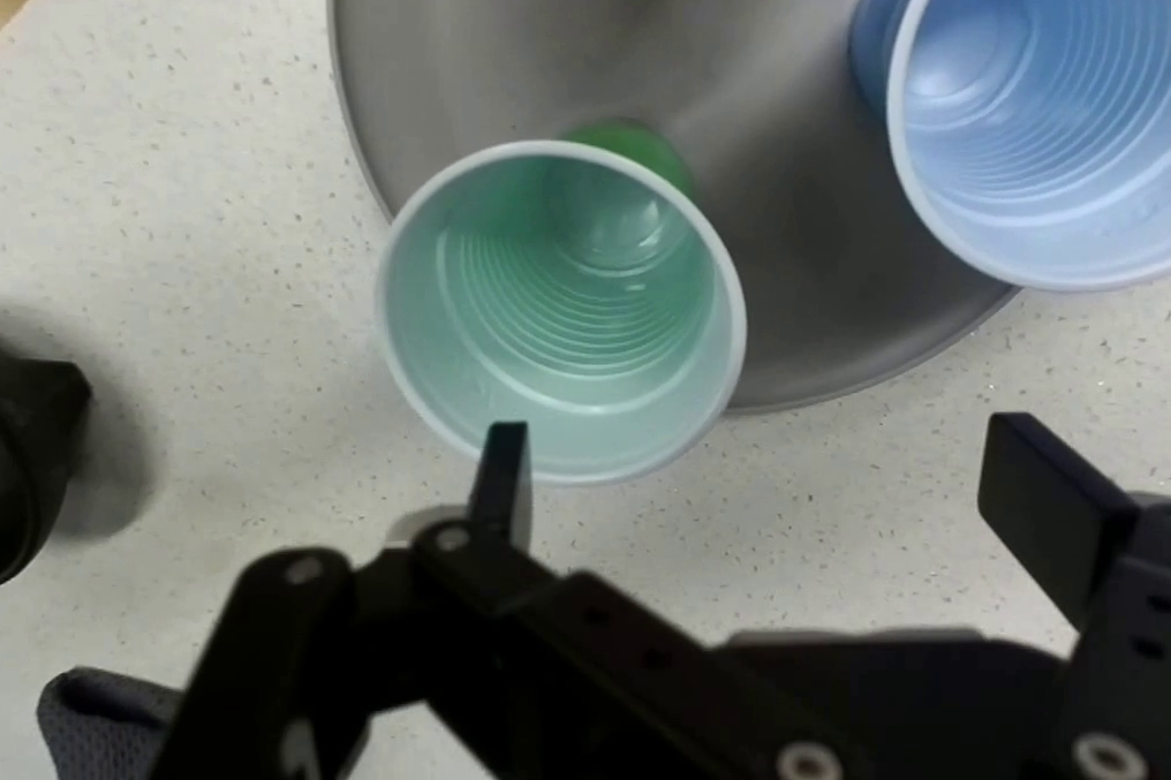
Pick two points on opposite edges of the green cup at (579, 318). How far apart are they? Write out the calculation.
Physical span ≈ 9.1 cm
Endpoints: (386, 246), (738, 378)
Span in the image = √((738 - 386)² + (378 - 246)²) = 376 px
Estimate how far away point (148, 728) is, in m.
0.437
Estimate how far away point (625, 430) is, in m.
0.237
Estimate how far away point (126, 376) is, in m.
0.374
